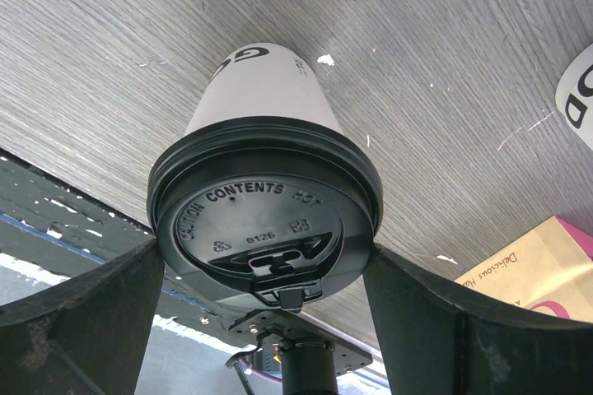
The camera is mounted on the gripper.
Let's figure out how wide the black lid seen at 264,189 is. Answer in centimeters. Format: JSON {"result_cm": 8.2}
